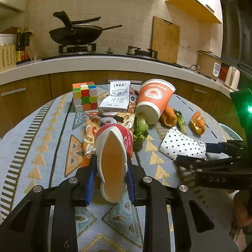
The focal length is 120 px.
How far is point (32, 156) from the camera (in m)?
0.167
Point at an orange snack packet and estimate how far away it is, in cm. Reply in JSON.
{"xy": [91, 132], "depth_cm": 18.5}
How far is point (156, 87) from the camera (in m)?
0.249
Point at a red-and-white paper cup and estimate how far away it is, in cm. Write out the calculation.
Pixel: (111, 155)
Edge pixels: (96, 161), (126, 164)
Size in pixels = √((126 - 96)² + (164 - 161)²) = 30 px
True size ≈ 2.6 cm
Depth = focal length × true size / size in pixels = 120 × 2.6 / 30 = 10.4 cm
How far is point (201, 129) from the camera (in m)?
0.211
